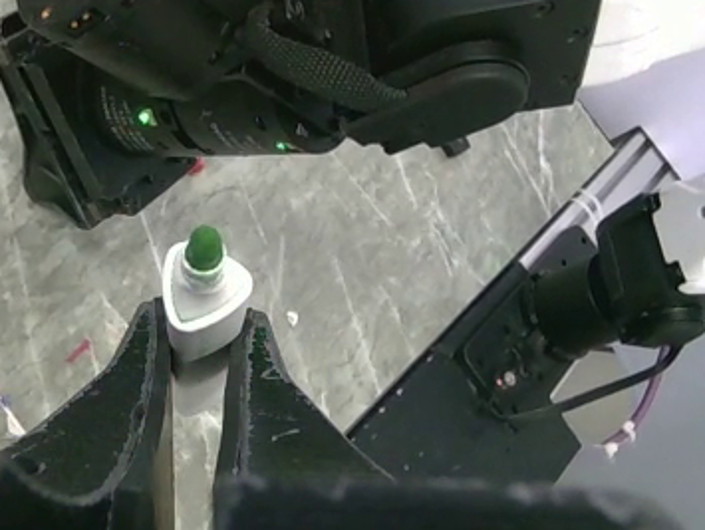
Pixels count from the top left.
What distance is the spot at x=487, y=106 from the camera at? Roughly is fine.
24 centimetres
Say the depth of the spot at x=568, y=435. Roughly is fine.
58 centimetres
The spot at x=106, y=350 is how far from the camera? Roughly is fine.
40 centimetres
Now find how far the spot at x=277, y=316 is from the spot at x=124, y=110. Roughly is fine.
20 centimetres
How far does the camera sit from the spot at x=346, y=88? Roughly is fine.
23 centimetres
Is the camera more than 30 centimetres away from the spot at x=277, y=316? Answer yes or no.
Yes
